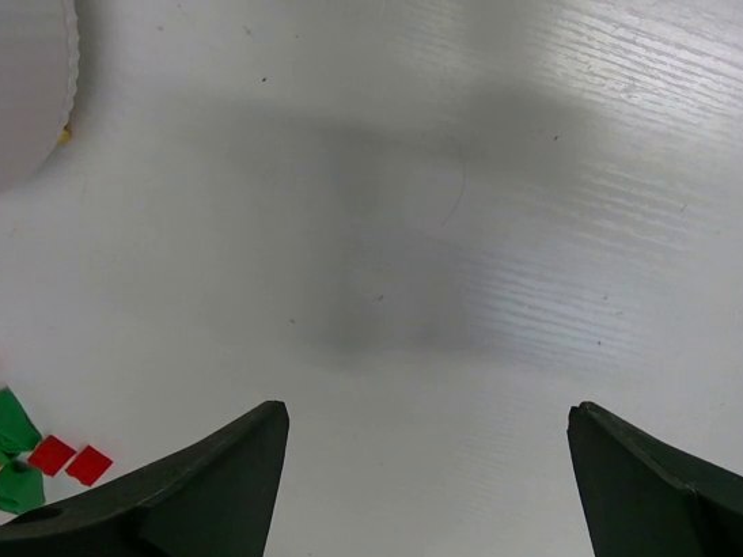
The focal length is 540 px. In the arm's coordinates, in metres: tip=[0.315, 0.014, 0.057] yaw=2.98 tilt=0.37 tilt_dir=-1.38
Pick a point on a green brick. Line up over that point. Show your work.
Green brick: pixel (14, 434)
Going straight down, the gripper lands at: (451, 297)
Offset right in the image ≈ -0.222 m
Offset up in the image ≈ -0.086 m
Image right, in the arm's axes = (cos(yaw), sin(yaw)) = (cos(2.98), sin(2.98)) = (-0.987, 0.161)
Image up, in the arm's axes = (-sin(yaw), cos(yaw)) = (-0.161, -0.987)
Move = offset right × image right + offset up × image up = -0.222 × (-0.987, 0.161) + (-0.086) × (-0.161, -0.987) = (0.233, 0.049) m
Goal = tip + move = (0.315, 0.014) + (0.233, 0.049) = (0.548, 0.063) m
Length of the move = √(0.233² + 0.049²) = 0.238 m
Lined up before the move (within 0.02 m)? 0.238 ≥ 0.02, so no
